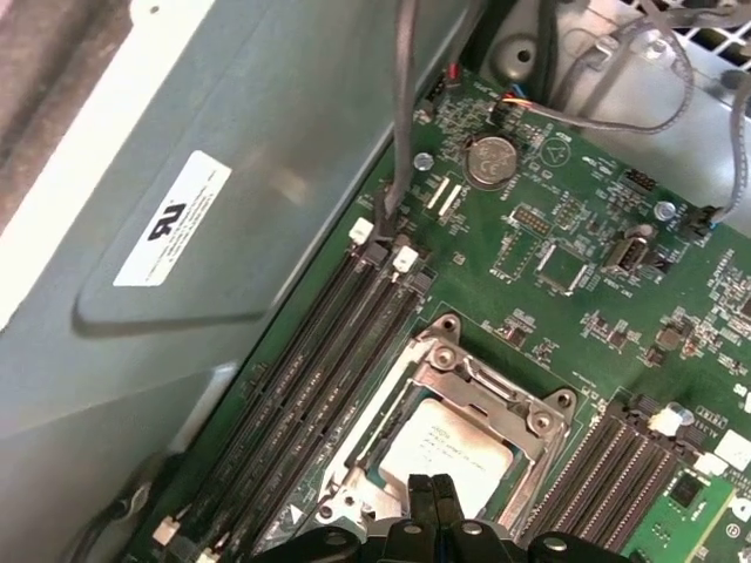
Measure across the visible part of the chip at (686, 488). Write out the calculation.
Real size ≈ 1.1 cm
Edge pixels: (676, 502), (694, 478)
Size in pixels = sqrt((694 - 676)^2 + (502 - 478)^2) = 30 px
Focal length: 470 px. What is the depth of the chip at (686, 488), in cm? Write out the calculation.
Distance = focal length * real size / size in pixels = 470 * 1.1 / 30 = 17.2 cm
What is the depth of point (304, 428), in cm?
19.6
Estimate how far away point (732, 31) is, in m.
0.183
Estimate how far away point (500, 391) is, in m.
0.186
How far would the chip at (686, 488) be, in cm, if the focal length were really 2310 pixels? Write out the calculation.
Distance = focal length * real size / size in pixels = 2310 * 1.1 / 30 = 84.7 cm
